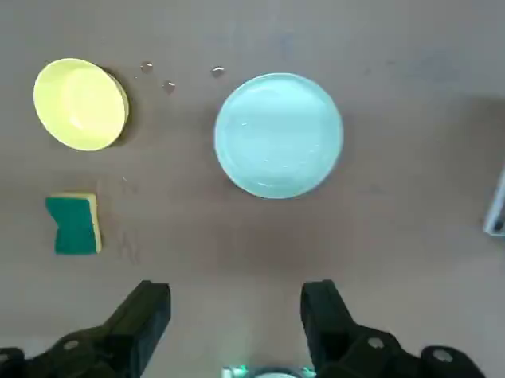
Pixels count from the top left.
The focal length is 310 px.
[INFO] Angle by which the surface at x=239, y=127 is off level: 6°
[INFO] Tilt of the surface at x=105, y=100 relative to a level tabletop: 5°
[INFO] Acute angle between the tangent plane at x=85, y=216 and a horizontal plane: 1°
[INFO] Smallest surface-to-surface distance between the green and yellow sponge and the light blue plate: 20.8cm
